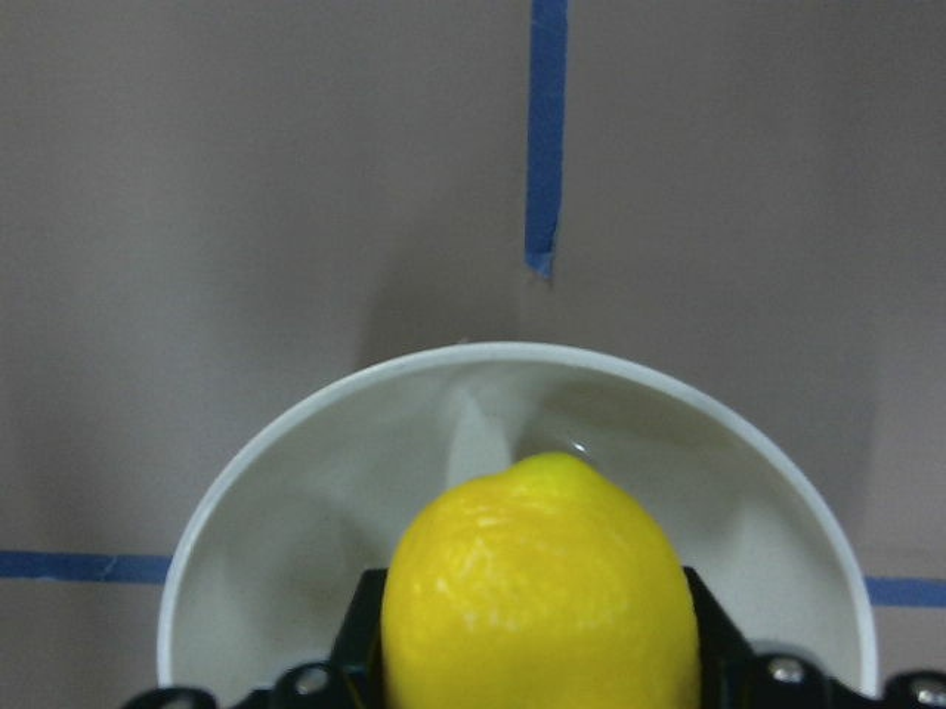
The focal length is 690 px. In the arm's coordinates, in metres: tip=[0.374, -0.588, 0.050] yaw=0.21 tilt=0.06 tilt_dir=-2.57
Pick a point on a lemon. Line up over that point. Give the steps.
Lemon: at (537, 591)
Spot straight below the gripper: (526, 601)
Offset right in the image ≈ 0.002 m
Offset up in the image ≈ 0.020 m
Image right, in the arm's axes = (cos(yaw), sin(yaw)) = (cos(0.21), sin(0.21)) = (0.978, 0.208)
Image up, in the arm's axes = (-sin(yaw), cos(yaw)) = (-0.208, 0.978)
Move = offset right × image right + offset up × image up = 0.002 × (0.978, 0.208) + 0.020 × (-0.208, 0.978) = (-0.002, 0.020) m
Target = tip + move = (0.374, -0.588) + (-0.002, 0.020) = (0.372, -0.568) m
Distance to move = √((-0.002)² + 0.020²) = 0.02010 m
Lined up before moving (within 0.02 m)? 0.02010 ≥ 0.02, so no
